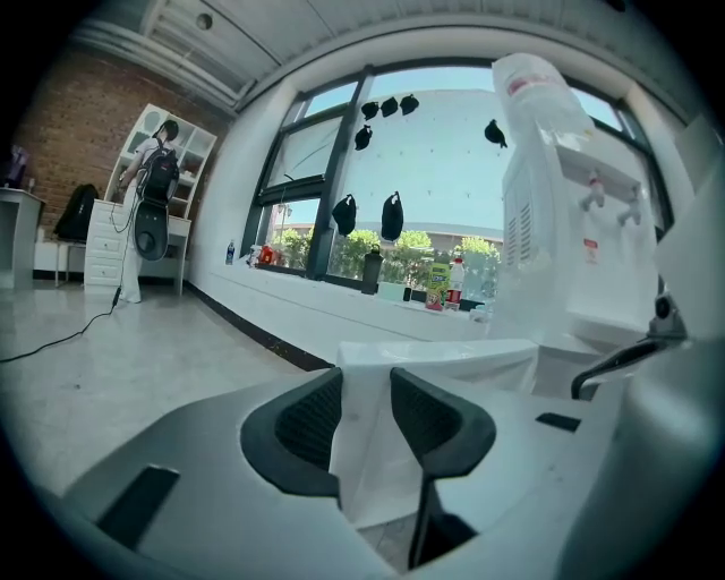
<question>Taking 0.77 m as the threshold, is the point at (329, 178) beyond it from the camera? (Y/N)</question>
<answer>Y</answer>
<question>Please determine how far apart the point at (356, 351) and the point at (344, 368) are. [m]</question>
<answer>0.016 m</answer>
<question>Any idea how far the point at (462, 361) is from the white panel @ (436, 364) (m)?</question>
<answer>0.024 m</answer>
